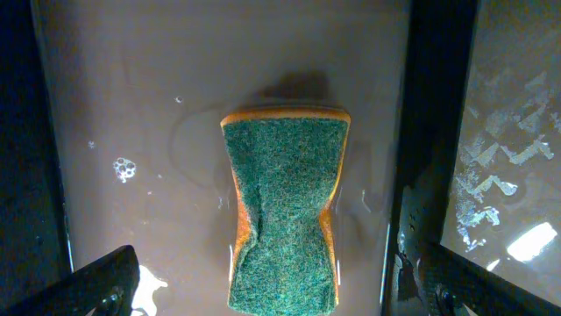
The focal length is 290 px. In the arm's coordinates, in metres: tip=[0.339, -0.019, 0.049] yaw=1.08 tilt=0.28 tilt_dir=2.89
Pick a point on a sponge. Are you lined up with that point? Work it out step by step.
Sponge: pixel (285, 141)
Spot straight below the gripper: (283, 227)
Offset right in the image ≈ 0.001 m
Offset up in the image ≈ 0.037 m
Image right, in the arm's axes = (cos(yaw), sin(yaw)) = (cos(1.08), sin(1.08)) = (0.471, 0.882)
Image up, in the arm's axes = (-sin(yaw), cos(yaw)) = (-0.882, 0.471)
Move = offset right × image right + offset up × image up = 0.001 × (0.471, 0.882) + 0.037 × (-0.882, 0.471) = (-0.032, 0.018) m
New position = tip + move = (0.339, -0.019) + (-0.032, 0.018) = (0.307, -0.001) m
Distance to move = √((-0.032)² + 0.018²) = 0.037 m
Lined up (within 0.02 m)? 0.037 ≥ 0.02, so no
